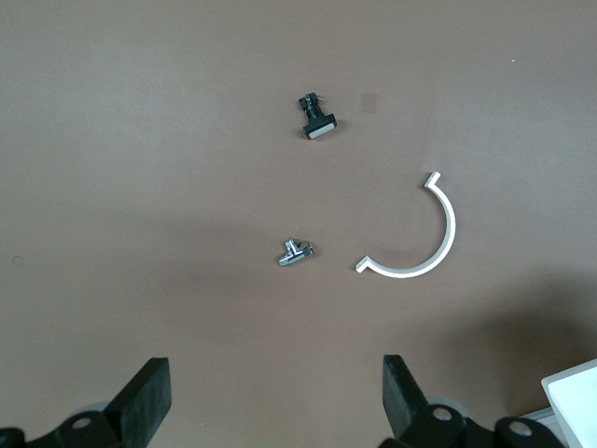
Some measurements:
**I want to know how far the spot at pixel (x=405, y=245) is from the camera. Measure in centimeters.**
57.6

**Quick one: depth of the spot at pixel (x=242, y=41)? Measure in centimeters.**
55.9

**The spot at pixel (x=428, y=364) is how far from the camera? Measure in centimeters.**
59.9

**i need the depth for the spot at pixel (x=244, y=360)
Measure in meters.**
0.634

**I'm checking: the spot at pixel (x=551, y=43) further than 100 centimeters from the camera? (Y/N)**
N

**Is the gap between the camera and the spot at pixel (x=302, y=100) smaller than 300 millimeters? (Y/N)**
N

